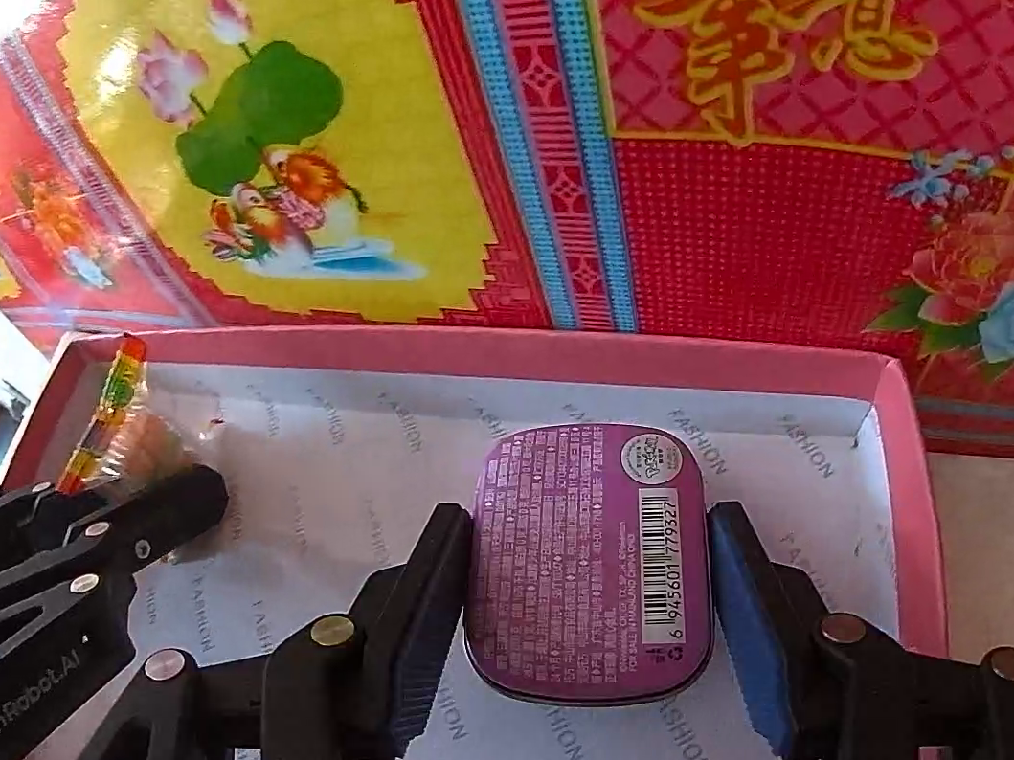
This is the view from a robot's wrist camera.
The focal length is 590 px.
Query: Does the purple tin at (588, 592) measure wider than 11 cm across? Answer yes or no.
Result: no
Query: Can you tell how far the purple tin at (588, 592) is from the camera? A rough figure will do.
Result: Looks like 10 cm.
